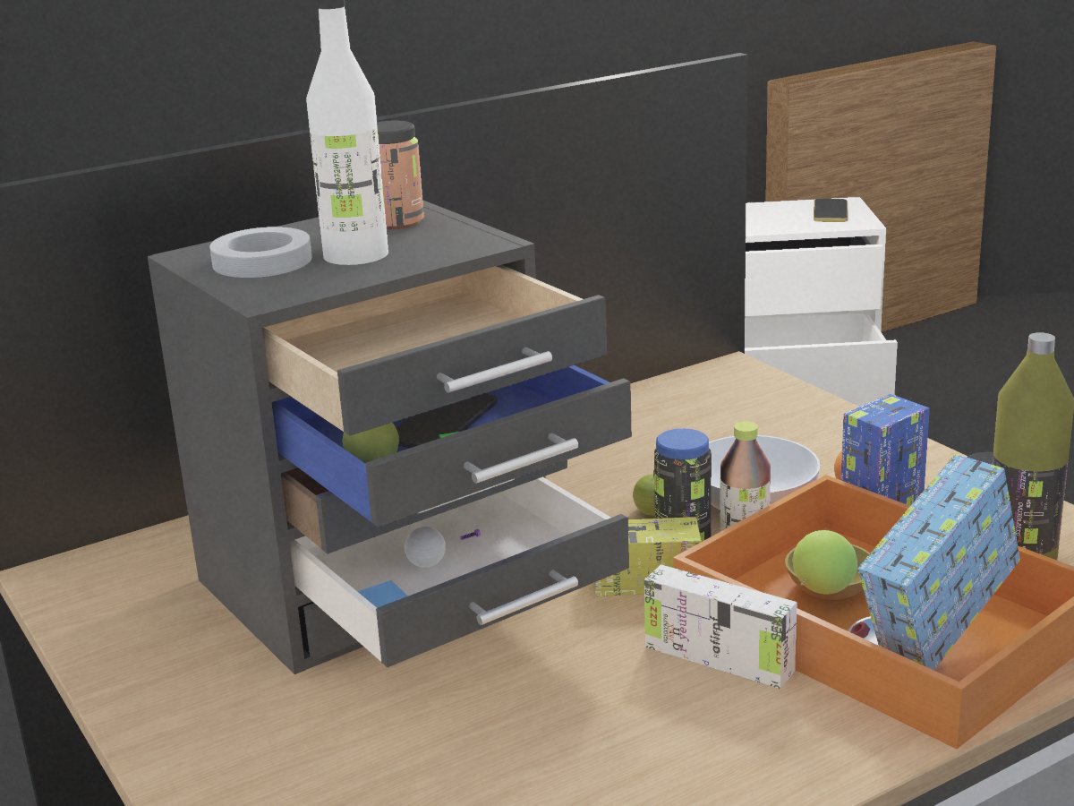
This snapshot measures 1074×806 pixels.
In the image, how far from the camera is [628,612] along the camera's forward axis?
6.013 ft

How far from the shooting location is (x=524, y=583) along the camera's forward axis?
1.638 meters

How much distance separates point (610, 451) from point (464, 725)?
2.308 ft

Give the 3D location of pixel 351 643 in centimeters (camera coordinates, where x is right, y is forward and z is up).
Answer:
(-22.0, 176.1, -28.4)

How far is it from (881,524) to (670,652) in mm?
369

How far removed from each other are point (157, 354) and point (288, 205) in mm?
271

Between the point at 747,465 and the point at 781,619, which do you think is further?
the point at 747,465

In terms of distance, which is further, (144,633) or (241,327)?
(144,633)

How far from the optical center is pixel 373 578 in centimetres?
173.1

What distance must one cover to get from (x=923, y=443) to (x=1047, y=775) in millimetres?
694

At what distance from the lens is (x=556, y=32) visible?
14.929 feet

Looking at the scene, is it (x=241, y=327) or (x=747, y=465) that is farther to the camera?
(x=747, y=465)

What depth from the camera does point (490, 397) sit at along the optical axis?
5.730 feet

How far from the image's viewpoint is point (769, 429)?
2297mm

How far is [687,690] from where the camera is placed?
167.5 cm

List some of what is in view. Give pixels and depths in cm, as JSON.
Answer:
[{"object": "bottle", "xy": [1035, 445], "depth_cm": 177.7}]

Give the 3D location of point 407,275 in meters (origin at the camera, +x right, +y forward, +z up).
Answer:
(-0.145, 1.666, 0.143)

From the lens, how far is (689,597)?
1694 mm
